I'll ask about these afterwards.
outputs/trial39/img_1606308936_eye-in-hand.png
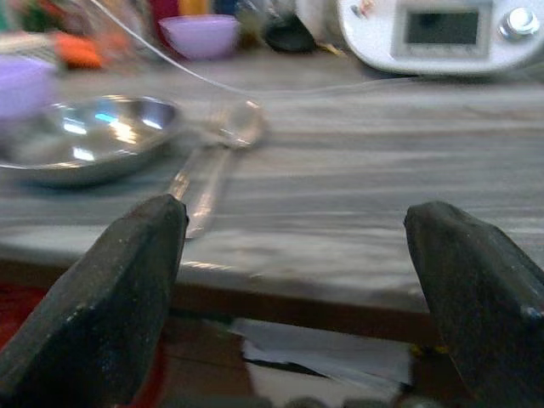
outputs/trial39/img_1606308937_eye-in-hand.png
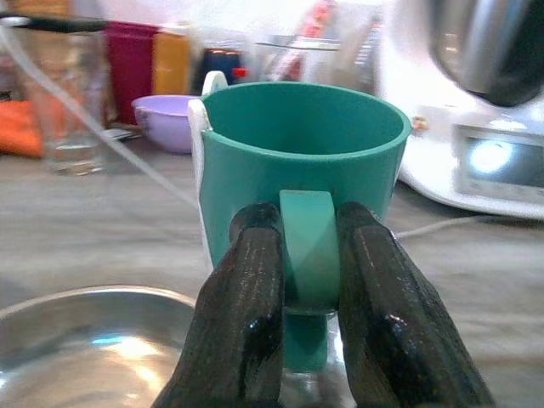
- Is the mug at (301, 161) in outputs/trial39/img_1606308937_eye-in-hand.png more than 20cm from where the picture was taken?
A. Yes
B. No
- B
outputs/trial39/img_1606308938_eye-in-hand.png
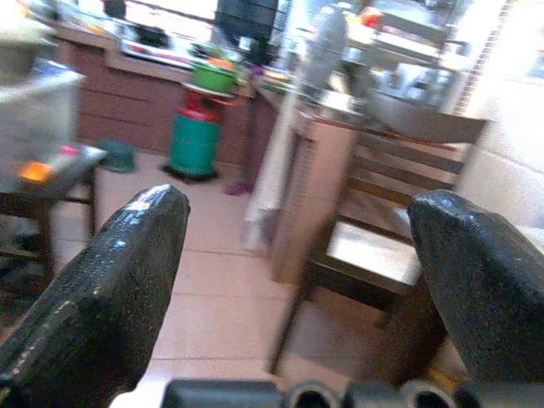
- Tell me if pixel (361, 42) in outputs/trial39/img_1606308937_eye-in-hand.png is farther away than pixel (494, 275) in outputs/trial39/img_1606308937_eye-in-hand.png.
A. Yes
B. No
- A
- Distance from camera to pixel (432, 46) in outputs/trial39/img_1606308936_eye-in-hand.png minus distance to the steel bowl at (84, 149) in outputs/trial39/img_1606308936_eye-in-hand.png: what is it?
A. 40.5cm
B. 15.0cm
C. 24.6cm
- B
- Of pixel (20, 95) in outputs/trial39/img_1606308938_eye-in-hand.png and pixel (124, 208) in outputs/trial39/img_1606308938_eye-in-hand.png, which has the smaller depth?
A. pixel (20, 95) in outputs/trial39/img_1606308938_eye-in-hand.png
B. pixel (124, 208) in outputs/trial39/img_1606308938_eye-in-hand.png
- B
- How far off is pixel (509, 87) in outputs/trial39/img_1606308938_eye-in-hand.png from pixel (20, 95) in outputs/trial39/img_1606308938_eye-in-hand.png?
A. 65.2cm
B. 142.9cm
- B
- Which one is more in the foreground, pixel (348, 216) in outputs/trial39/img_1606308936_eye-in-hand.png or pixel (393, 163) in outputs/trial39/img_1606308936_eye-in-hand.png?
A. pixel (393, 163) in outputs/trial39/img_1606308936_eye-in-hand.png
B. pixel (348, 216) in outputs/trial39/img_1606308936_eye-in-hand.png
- B
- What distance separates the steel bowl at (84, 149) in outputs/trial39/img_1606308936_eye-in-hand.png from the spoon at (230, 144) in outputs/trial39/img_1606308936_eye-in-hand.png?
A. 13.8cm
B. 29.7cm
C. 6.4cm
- A
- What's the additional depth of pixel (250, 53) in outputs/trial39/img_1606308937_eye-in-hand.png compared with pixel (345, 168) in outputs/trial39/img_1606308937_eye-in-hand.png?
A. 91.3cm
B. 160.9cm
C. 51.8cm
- C
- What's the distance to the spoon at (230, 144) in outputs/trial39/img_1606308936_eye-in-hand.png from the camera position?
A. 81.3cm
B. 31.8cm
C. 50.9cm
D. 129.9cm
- B
